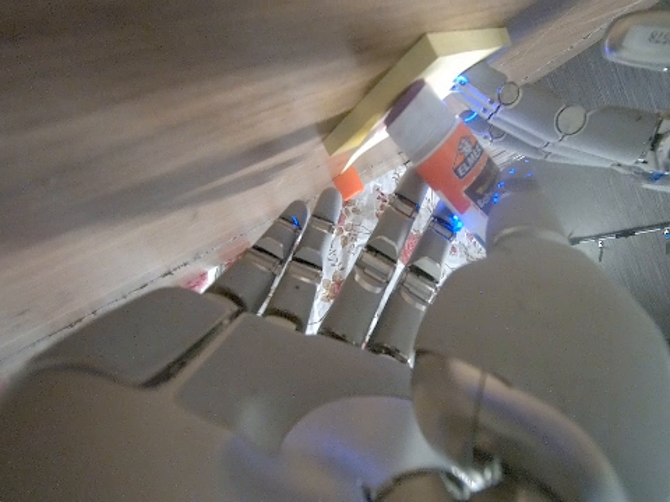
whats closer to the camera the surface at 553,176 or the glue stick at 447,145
The nearer one is the glue stick at 447,145.
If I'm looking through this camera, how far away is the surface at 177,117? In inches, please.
It's roughly 3.3 in from the lens.
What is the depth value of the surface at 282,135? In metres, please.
Looks like 0.134 m.
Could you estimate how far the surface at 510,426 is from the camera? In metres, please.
That's 0.043 m.
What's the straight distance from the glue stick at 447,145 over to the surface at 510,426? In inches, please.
Estimated: 4.0 in.
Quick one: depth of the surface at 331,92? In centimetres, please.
It's 11.9 cm away.
